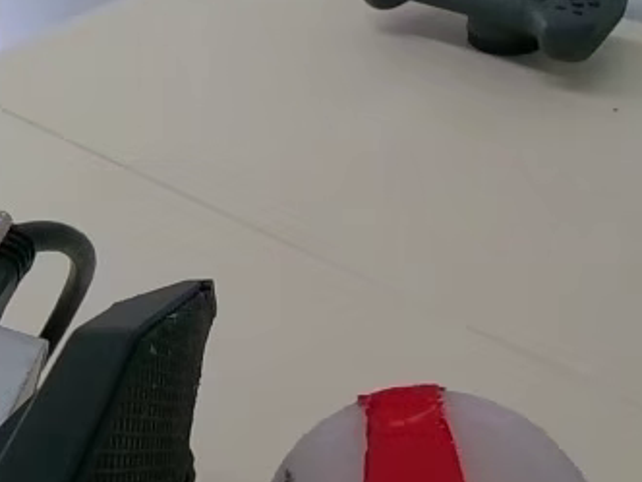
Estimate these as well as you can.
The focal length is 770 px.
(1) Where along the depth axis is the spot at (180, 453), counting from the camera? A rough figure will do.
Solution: 9 cm.
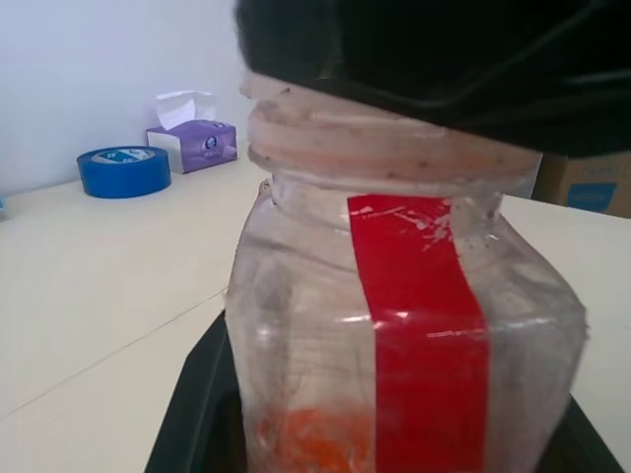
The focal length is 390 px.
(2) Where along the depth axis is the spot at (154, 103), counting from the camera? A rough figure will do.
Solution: 64 cm.
